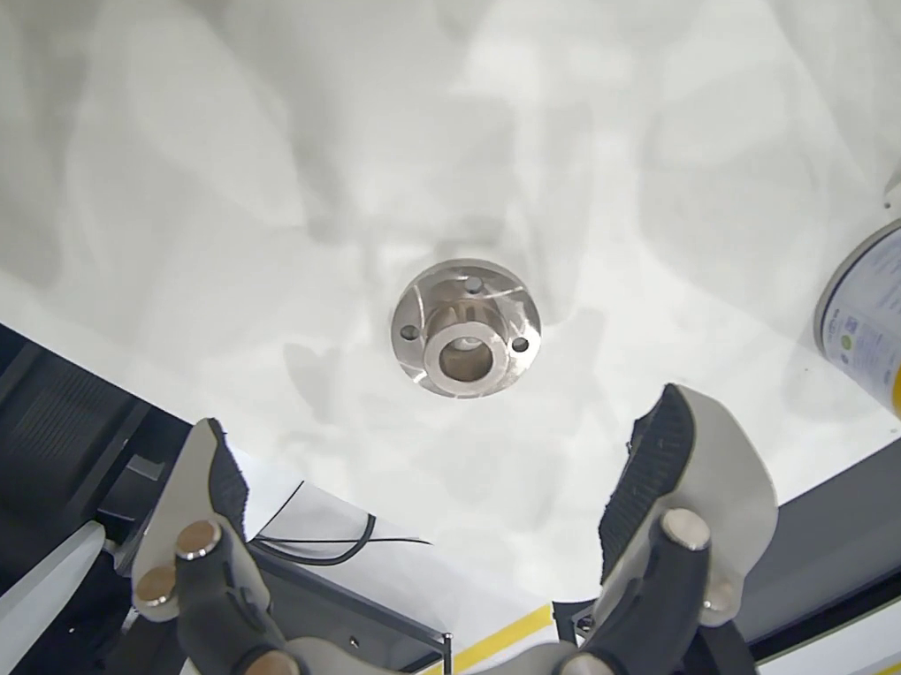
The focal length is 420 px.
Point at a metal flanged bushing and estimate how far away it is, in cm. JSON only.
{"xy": [467, 321], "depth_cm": 14.1}
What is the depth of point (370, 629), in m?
1.351
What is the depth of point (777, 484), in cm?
20.7
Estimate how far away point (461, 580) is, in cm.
131.0
